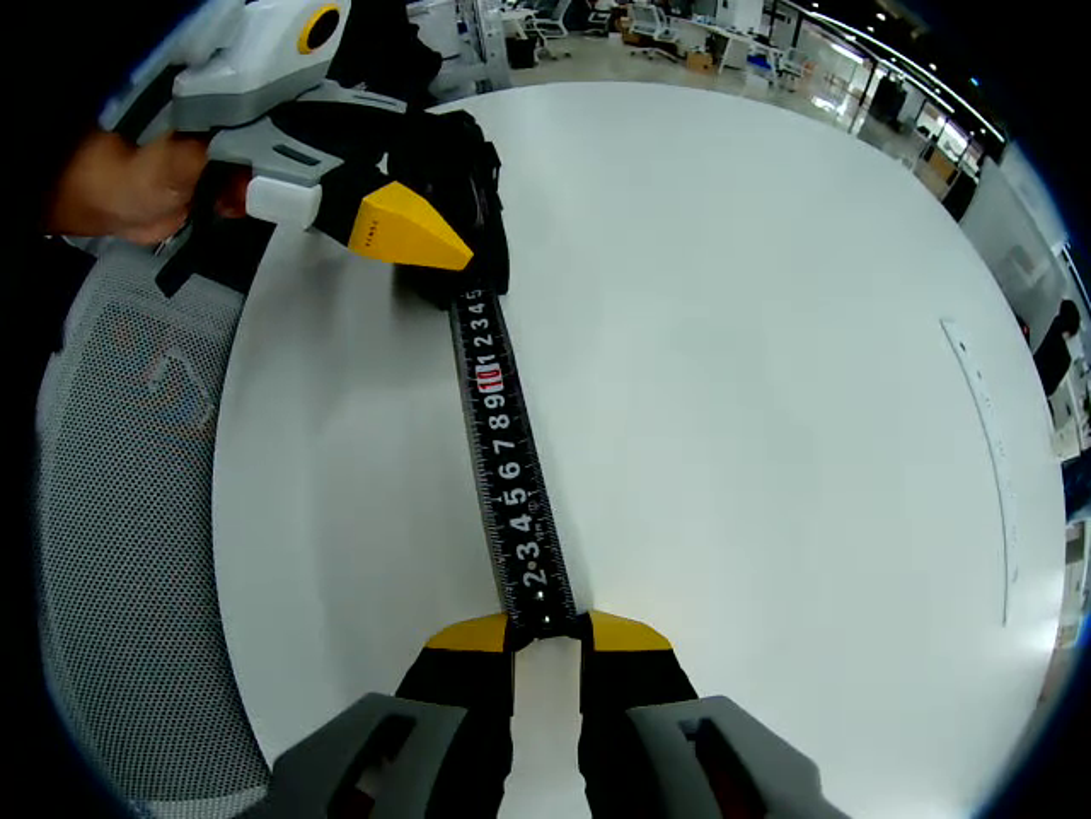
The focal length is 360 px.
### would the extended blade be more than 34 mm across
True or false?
false

